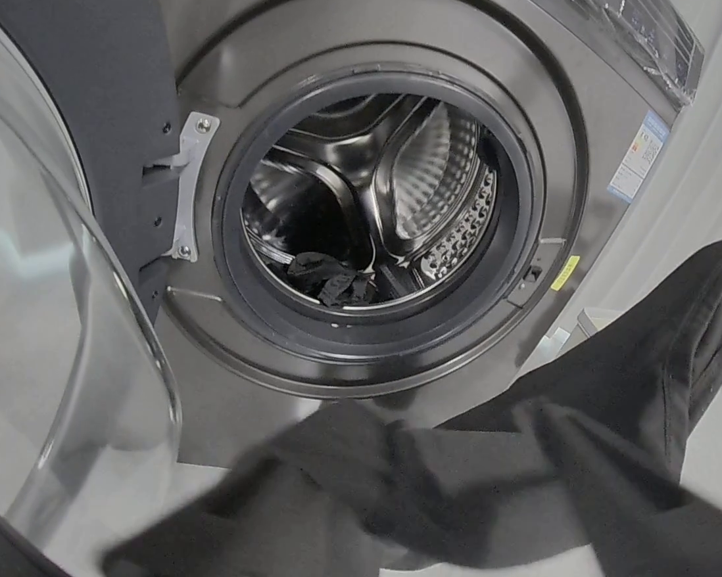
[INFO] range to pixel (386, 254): 0.689m
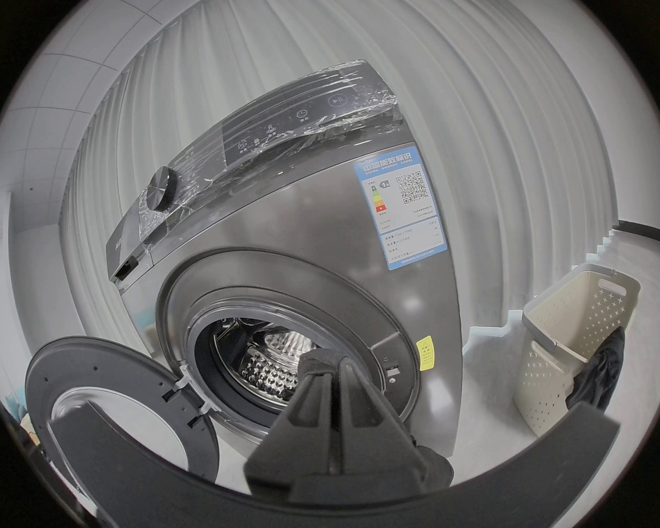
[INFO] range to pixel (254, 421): 0.285m
